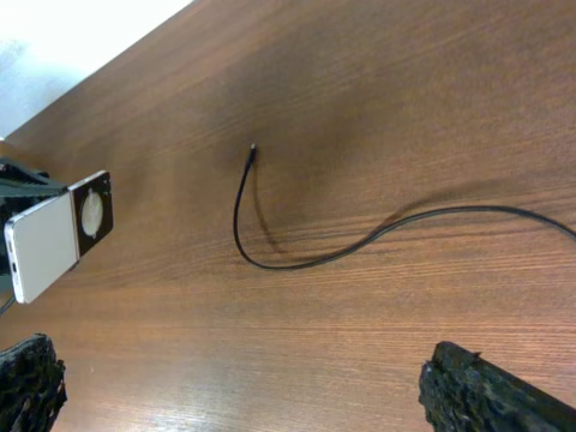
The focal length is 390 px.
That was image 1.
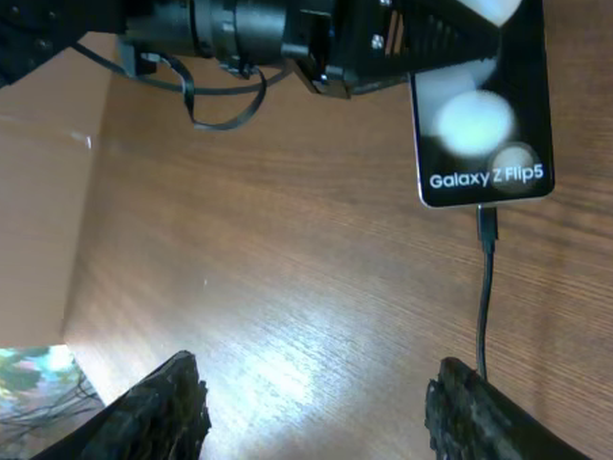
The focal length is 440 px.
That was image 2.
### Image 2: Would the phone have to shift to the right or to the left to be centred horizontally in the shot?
left

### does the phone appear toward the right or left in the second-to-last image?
left

